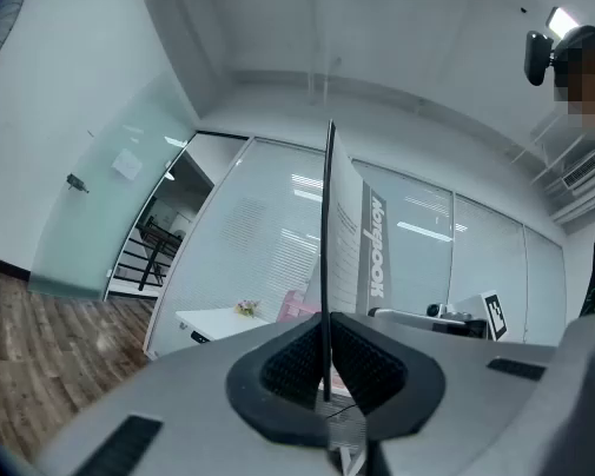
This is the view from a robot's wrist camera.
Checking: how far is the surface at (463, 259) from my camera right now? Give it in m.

Roughly 1.070 meters.

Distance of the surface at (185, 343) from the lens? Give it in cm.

Roughly 117.2 centimeters.

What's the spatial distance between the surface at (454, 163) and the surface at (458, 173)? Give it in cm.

Roughly 14.3 centimeters.

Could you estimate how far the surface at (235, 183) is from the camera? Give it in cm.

Roughly 157.9 centimeters.

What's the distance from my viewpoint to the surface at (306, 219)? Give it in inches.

Roughly 54.6 inches.

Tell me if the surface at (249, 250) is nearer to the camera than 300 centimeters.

Yes.

